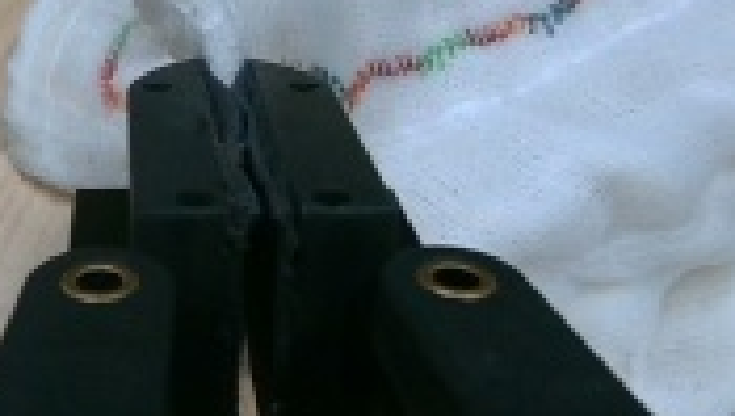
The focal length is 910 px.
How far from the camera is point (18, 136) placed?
203mm

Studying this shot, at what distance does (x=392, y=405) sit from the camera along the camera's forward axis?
0.082 m

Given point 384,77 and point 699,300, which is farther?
point 699,300

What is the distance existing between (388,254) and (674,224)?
0.096m

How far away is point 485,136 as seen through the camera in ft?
0.519

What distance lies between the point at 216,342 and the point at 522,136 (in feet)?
0.284

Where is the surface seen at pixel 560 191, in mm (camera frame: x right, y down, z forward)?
(29, -3, 151)

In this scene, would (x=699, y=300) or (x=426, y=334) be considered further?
(x=699, y=300)

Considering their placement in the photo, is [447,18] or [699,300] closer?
[447,18]

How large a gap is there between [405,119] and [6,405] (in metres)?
0.110

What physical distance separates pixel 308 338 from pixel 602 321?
10.1cm

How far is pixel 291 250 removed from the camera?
84mm

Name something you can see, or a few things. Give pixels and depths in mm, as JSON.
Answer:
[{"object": "cloth", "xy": [632, 56], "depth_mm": 178}]

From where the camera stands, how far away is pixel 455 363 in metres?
0.069

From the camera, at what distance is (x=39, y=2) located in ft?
0.714

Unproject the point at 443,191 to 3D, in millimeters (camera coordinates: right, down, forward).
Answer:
(11, -3, 150)

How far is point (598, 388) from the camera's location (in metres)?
0.068

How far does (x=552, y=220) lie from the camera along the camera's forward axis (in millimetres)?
149
